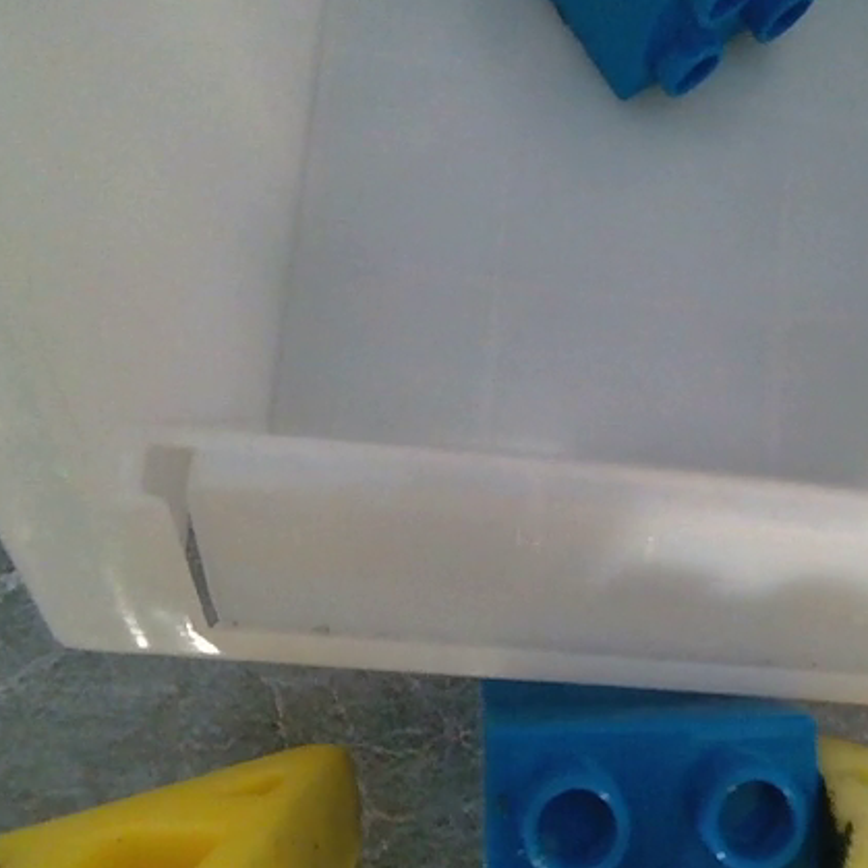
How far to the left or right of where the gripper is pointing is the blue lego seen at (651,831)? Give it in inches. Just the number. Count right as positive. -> 0.3
